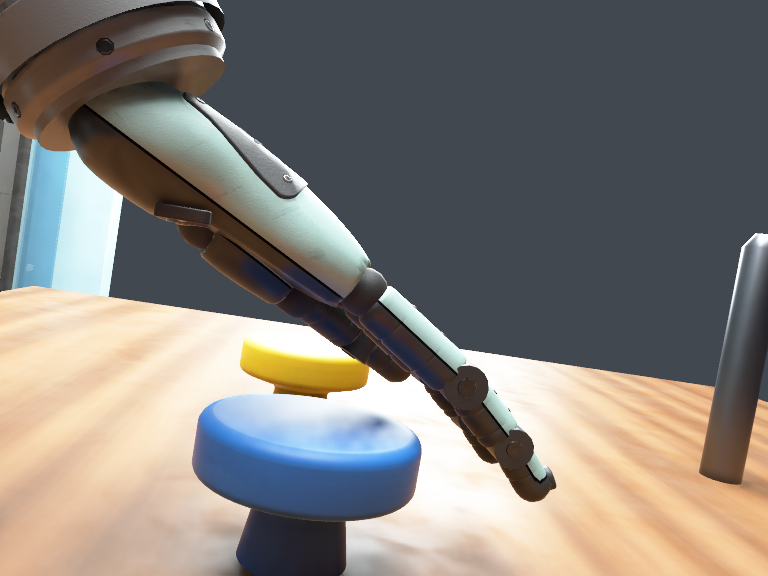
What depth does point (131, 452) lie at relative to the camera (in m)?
0.268

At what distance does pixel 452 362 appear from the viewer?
0.199 metres

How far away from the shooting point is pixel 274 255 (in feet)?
0.598

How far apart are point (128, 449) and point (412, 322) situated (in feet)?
0.470

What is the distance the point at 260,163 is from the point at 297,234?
0.85 inches

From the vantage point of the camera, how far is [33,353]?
408 millimetres

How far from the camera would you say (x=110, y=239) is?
313.6 centimetres

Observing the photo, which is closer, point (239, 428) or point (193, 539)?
point (239, 428)

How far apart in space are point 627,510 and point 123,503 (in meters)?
0.208

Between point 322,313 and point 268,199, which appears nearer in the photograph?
point 268,199

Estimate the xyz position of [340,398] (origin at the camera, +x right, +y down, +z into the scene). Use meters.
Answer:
(-0.027, 0.069, 0.423)

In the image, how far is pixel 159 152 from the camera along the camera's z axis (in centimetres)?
16.7

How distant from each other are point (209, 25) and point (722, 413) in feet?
1.098

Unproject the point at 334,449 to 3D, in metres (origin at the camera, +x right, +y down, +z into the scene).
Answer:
(-0.013, 0.042, 0.175)

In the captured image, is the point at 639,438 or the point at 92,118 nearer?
the point at 92,118

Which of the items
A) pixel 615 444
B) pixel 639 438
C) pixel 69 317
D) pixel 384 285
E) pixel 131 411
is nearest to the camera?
pixel 384 285

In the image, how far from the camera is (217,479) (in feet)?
0.575

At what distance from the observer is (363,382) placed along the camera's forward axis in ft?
1.113

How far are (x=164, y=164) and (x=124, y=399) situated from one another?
0.208 m

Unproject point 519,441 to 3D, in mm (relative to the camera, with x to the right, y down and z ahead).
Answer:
(41, 46, 204)

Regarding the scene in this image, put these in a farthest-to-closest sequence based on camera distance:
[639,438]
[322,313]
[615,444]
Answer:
[639,438]
[615,444]
[322,313]

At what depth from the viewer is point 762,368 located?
1.216ft

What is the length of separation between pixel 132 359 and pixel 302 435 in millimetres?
290
